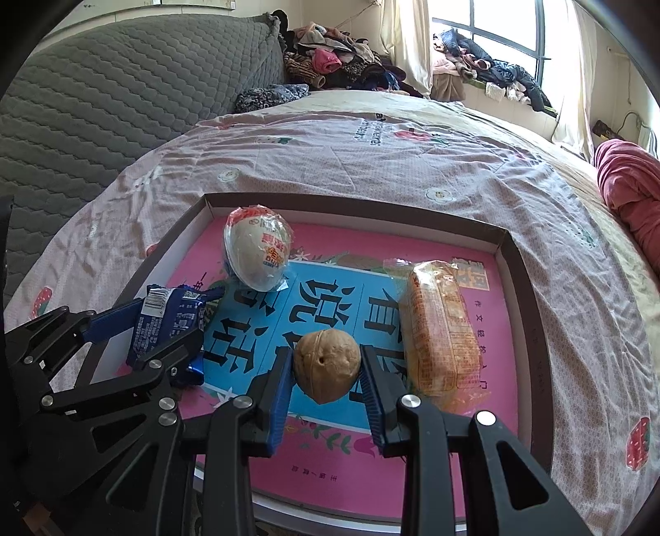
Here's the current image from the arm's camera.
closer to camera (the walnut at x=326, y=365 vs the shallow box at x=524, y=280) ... The walnut
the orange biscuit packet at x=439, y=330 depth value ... 13 centimeters
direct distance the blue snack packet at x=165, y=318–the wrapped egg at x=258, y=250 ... 8 centimeters
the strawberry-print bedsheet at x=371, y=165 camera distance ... 30 centimeters
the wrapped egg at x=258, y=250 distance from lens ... 16 centimeters
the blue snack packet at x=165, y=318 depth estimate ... 15 centimeters
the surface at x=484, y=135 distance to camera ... 56 centimeters
